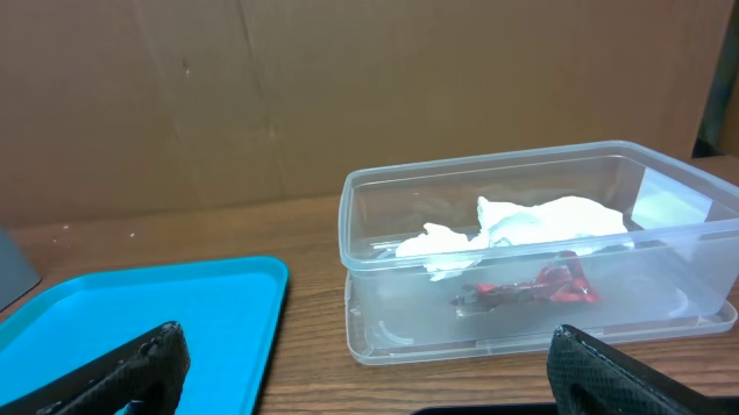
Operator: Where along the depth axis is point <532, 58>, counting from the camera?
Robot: About 54.7 cm
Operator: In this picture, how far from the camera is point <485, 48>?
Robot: About 54.1 cm
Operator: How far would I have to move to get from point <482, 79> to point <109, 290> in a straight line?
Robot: About 57.4 cm
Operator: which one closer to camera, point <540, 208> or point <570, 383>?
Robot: Point <570, 383>
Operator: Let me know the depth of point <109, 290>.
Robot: About 45.3 cm
